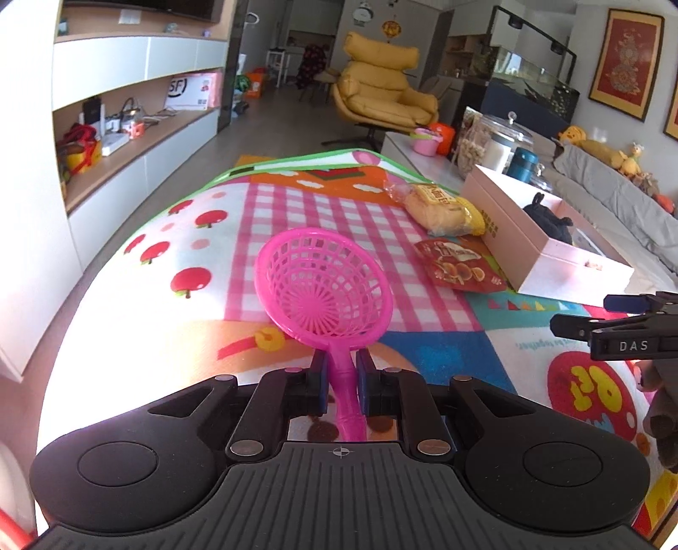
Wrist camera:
Who's farther from the camera here, the spot at pixel 183,122 or the pink plastic strainer?
The spot at pixel 183,122
Could you estimate how far the spot at pixel 361,289 is from the camera in cm?
~17 cm
Guess how far the spot at pixel 470,135 is from the lens. I need it in cm.
~95 cm
